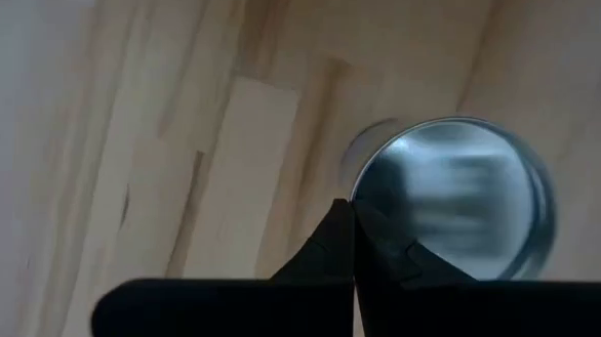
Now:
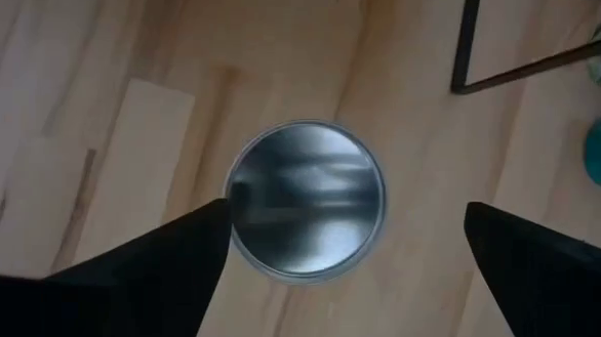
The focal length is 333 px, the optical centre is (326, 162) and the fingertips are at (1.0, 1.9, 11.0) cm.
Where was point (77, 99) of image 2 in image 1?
[186, 98]
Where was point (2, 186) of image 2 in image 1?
[126, 185]
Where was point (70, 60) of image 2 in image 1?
[179, 58]
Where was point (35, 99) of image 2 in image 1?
[149, 99]
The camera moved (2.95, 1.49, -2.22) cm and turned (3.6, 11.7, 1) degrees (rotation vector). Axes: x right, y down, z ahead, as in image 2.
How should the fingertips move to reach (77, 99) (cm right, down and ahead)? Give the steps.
Match in image 1: (186, 98)
Lens distortion: small, but the shift is too small to rely on once the turn is undone
Depth by eye: about 20.8 cm
Right of the camera: about -15.8 cm
Down from the camera: about -4.0 cm
From the fingertips = (right, down, depth) - fingertips = (-15.8, -4.0, 20.8) - (1.0, 1.9, 11.0) = (-16.8, -5.9, 9.8) cm
Would the fingertips close on that exact spot? no
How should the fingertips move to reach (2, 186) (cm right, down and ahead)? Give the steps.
Match in image 1: (126, 185)
Lens distortion: small
Corrected for the turn = (126, 185) rotated by (-3.6, -11.7, -1) degrees = (17, 217)
Shift in y = 217 - 186 = 31 px
Pixels from centre = 217 - 162 = 55 px
Depth = (focal length * move down - pixels from centre * move ahead) / shift = (333 * 1.49 - 55 * (-2.22)) / 31 = (496.17 - (-122.1)) / 31 = 618.27 / 31 = 19.9 cm
Right of the camera: about -19.6 cm
Down from the camera: about 1.5 cm
From the fingertips = (right, down, depth) - fingertips = (-19.6, 1.5, 19.9) - (1.0, 1.9, 11.0) = (-20.6, -0.4, 8.9) cm
Would the fingertips close on that exact spot? no
